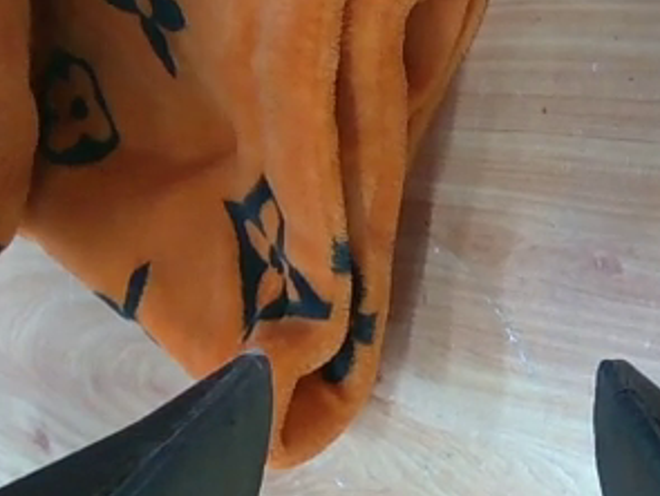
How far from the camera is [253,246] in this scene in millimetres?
300

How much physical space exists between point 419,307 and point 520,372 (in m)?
0.04

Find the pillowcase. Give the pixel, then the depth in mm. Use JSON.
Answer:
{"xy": [206, 72], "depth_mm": 285}

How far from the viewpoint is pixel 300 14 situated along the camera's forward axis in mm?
230

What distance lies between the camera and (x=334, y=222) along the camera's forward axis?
0.826 ft

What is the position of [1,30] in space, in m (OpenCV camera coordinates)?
(-0.101, -0.068, 0.290)

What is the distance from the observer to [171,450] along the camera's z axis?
10.5cm

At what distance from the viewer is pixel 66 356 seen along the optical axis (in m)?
0.48

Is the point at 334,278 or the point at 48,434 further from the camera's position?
the point at 48,434

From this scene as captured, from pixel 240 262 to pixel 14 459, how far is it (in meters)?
0.30

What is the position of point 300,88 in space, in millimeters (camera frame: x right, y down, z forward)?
(-7, -43, 239)

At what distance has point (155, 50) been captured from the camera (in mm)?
307

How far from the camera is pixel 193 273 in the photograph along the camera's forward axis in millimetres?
323

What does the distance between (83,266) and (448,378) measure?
0.532 feet

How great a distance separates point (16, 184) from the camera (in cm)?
33.0

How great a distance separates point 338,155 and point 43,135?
6.64 inches

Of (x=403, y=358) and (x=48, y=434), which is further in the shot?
(x=48, y=434)

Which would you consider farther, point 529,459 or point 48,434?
point 48,434
